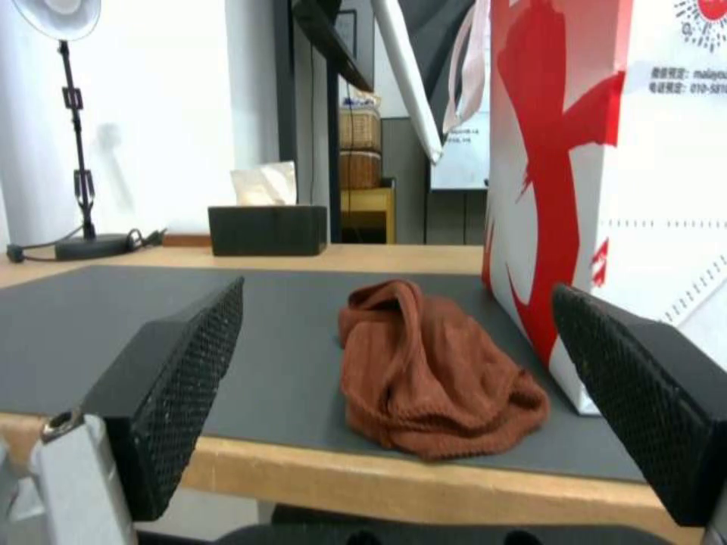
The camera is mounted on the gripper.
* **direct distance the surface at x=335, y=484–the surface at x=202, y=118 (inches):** 35.9
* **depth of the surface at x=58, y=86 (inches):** 40.9
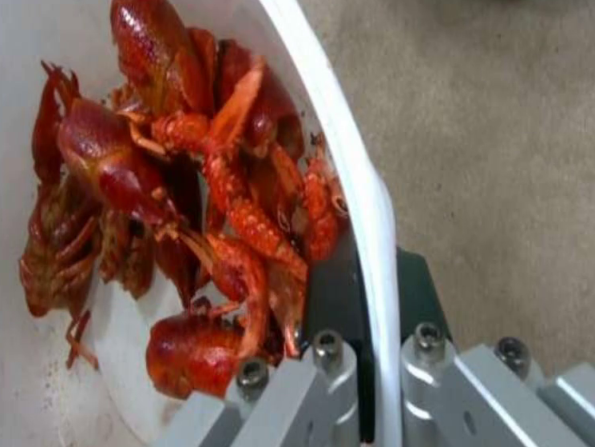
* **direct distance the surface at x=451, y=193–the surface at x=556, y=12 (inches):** 11.3
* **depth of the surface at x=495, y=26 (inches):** 26.6
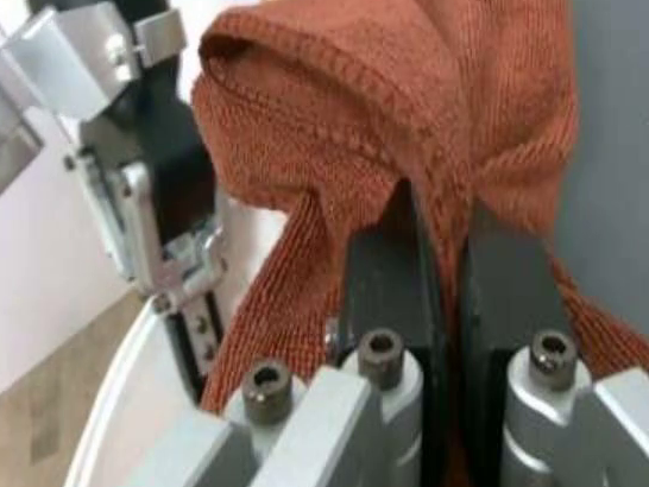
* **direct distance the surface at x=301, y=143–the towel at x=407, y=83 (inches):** 1.4
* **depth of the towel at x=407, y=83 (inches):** 4.8
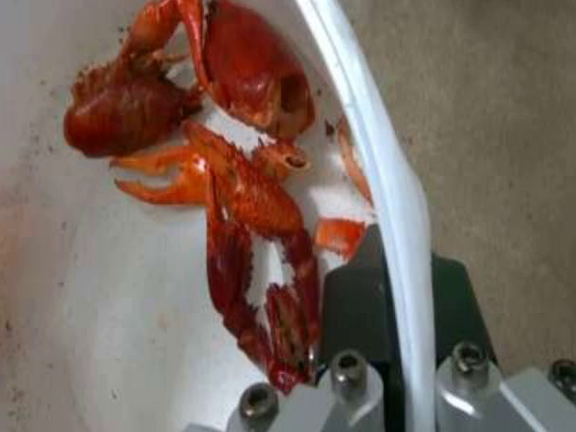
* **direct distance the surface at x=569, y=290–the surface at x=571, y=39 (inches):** 11.1
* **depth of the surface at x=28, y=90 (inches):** 7.9
